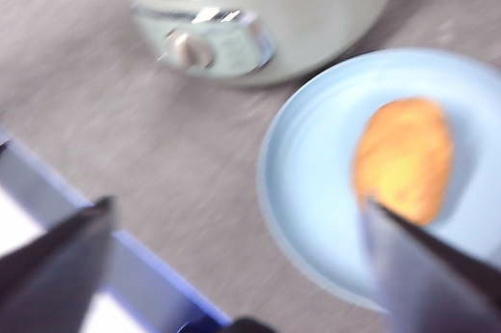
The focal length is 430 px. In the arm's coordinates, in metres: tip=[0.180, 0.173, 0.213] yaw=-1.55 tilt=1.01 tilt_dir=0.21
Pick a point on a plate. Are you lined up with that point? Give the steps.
Plate: at (487, 218)
Spot straight below the gripper: (322, 330)
Offset right in the picture ≈ 0.117 m
Offset up in the picture ≈ 0.061 m
Picture right, in the arm's axes = (cos(yaw), sin(yaw)) = (cos(-1.55), sin(-1.55)) = (0.021, -1.000)
Picture up, in the arm's axes = (-sin(yaw), cos(yaw)) = (1.000, 0.021)
Move = offset right * picture right + offset up * picture up = 0.117 * (0.021, -1.000) + 0.061 * (1.000, 0.021) = (0.063, -0.116) m
New position = tip + move = (0.180, 0.173) + (0.063, -0.116) = (0.243, 0.057) m
Distance to move = sqrt(0.063^2 + (-0.116)^2) = 0.132 m
Lined up (within 0.02 m)? 0.132 >= 0.02, so no
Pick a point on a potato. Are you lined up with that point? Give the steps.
Potato: at (403, 152)
Spot straight below the gripper: (322, 330)
Offset right in the picture ≈ 0.069 m
Offset up in the picture ≈ 0.087 m
Picture right, in the arm's axes = (cos(yaw), sin(yaw)) = (cos(-1.55), sin(-1.55)) = (0.021, -1.000)
Picture up, in the arm's axes = (-sin(yaw), cos(yaw)) = (1.000, 0.021)
Move = offset right * picture right + offset up * picture up = 0.069 * (0.021, -1.000) + 0.087 * (1.000, 0.021) = (0.088, -0.067) m
New position = tip + move = (0.180, 0.173) + (0.088, -0.067) = (0.268, 0.106) m
Distance to move = sqrt(0.088^2 + (-0.067)^2) = 0.111 m
Lined up (within 0.02 m)? 0.111 >= 0.02, so no
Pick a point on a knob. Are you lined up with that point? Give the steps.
Knob: at (187, 49)
Spot straight below the gripper: (322, 330)
Offset right in the picture ≈ -0.073 m
Offset up in the picture ≈ 0.187 m
Picture right, in the arm's axes = (cos(yaw), sin(yaw)) = (cos(-1.55), sin(-1.55)) = (0.021, -1.000)
Picture up, in the arm's axes = (-sin(yaw), cos(yaw)) = (1.000, 0.021)
Move = offset right * picture right + offset up * picture up = -0.073 * (0.021, -1.000) + 0.187 * (1.000, 0.021) = (0.185, 0.077) m
New position = tip + move = (0.180, 0.173) + (0.185, 0.077) = (0.365, 0.250) m
Distance to move = sqrt(0.185^2 + 0.077^2) = 0.200 m
Lined up (within 0.02 m)? 0.200 >= 0.02, so no
